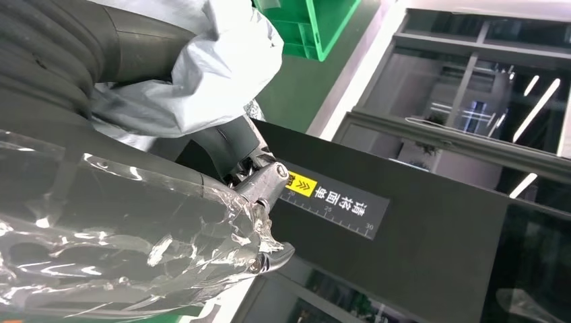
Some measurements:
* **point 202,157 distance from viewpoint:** 40.9 centimetres.
